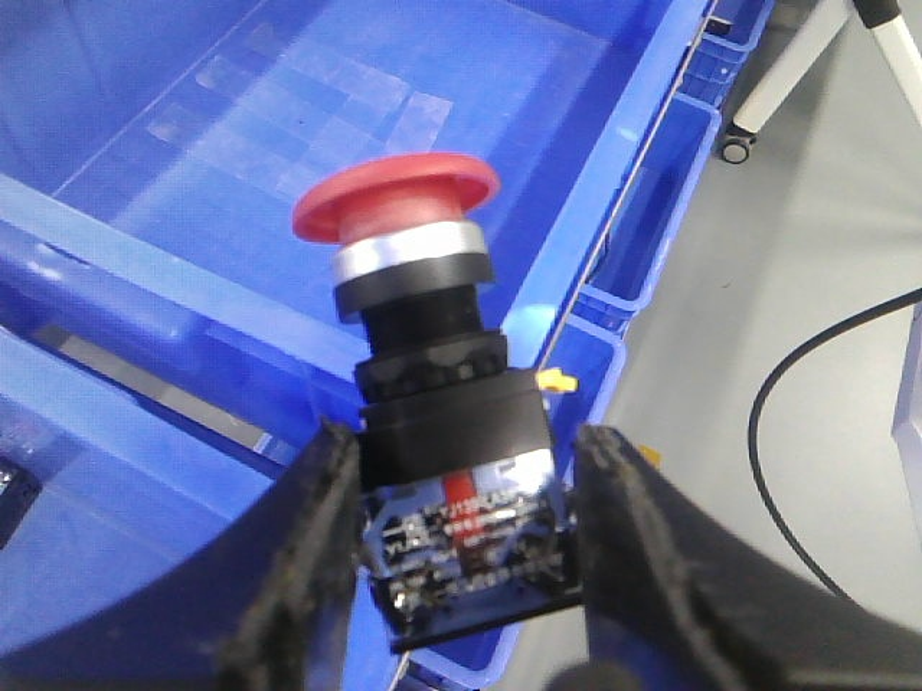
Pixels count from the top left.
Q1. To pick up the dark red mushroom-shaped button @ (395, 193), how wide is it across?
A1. 1 centimeter

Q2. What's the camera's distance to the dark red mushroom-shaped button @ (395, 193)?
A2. 12 centimeters

